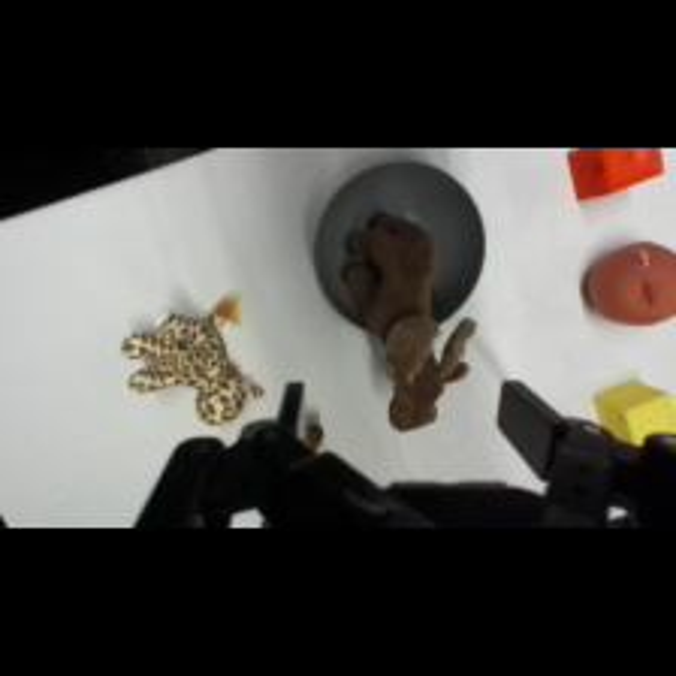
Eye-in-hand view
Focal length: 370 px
Depth estimate for the ball located at (x=635, y=282), please. Report lengths in inches. Just the number.
=> 15.3
Estimate the extra distance from the camera to pixel (x=98, y=478) compared with pixel (x=460, y=291). Report lengths in inches. Just the number.
=> 3.2
I want to know how far the yellow block located at (x=635, y=411) is from the grey bowl located at (x=454, y=212). Report lengths in inches. Just the number.
=> 12.6
Estimate depth: the grey bowl located at (x=454, y=212). Report lengths in inches. Just the number.
=> 15.8
